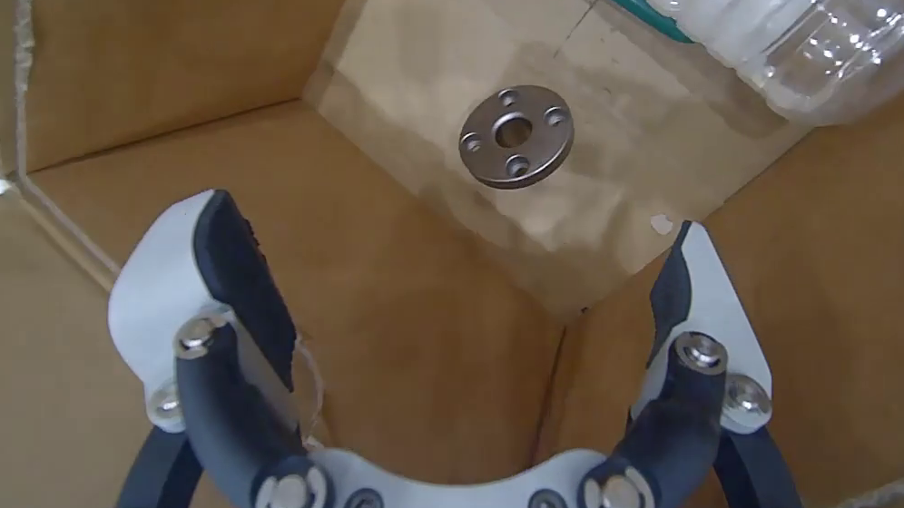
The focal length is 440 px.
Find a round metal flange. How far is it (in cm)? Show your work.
Pixel: (518, 135)
Endpoints: (466, 168), (568, 106)
Apparent size = √((568 − 466)² + (168 − 106)²) = 119 px
Real size ≈ 6.3 cm
Depth = focal length × real size / apparent size = 440 × 6.3 / 119 = 23.3 cm
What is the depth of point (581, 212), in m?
0.247
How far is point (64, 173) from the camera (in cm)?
17.3
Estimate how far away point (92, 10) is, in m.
0.142
